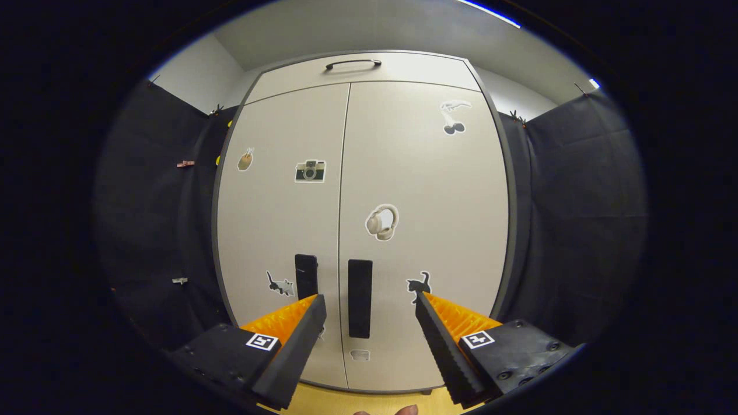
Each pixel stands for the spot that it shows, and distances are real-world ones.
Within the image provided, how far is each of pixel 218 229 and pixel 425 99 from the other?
47.8 cm

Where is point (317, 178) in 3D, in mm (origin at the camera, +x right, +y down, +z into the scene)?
(-77, -50, 269)

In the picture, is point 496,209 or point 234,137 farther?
point 234,137

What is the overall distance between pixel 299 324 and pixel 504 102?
162.0 centimetres

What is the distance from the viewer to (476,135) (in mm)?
247

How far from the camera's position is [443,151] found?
9.92 inches

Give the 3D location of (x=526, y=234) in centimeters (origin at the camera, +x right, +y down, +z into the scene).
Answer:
(79.8, 14.5, 69.0)

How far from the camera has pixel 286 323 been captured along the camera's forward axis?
0.092 meters

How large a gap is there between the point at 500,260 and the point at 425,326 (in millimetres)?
198

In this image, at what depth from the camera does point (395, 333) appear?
23.3cm

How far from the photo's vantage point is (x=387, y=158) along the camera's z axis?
0.855 feet

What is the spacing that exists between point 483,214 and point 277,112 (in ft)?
1.377

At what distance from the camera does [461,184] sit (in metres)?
0.244

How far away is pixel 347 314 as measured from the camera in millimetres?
243

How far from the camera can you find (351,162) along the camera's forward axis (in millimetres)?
266
